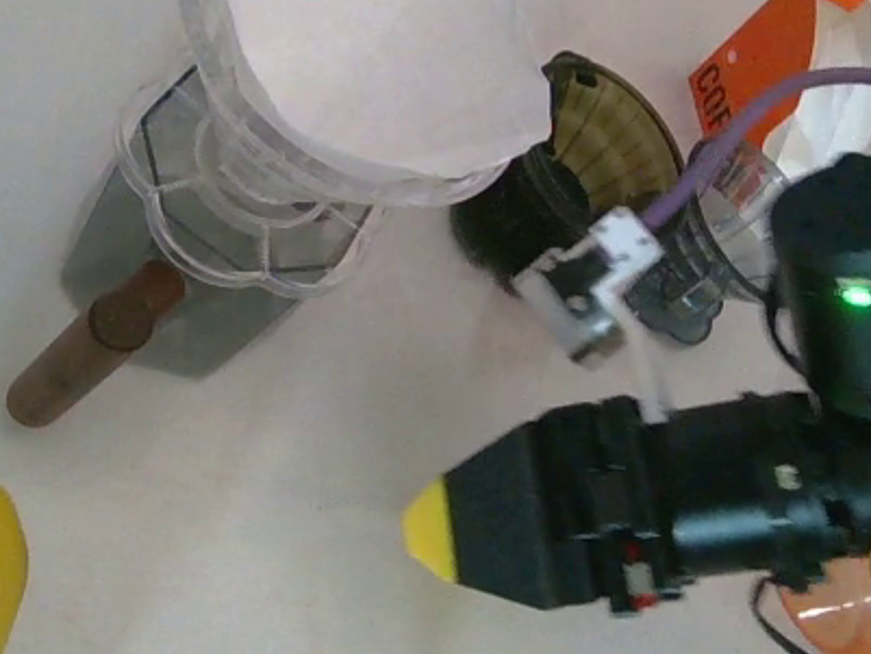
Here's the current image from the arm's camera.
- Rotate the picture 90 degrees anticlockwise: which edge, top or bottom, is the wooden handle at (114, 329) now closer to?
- bottom
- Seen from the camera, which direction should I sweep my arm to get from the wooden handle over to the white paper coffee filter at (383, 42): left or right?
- right
